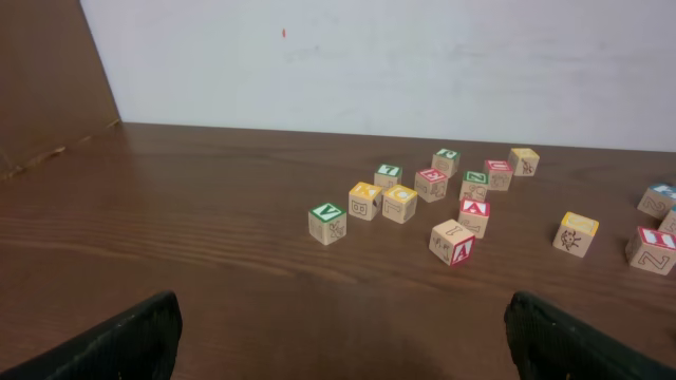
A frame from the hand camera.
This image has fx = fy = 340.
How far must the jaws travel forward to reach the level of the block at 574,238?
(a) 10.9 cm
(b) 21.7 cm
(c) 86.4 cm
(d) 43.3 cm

b

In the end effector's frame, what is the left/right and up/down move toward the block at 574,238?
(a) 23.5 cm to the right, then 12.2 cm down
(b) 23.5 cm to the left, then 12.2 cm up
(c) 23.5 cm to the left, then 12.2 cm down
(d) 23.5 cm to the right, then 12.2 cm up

a

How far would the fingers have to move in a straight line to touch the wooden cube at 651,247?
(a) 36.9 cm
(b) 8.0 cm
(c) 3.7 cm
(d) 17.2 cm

a

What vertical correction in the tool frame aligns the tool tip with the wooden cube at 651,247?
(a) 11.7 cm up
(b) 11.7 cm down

b

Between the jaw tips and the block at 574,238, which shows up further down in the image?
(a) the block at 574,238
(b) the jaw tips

b

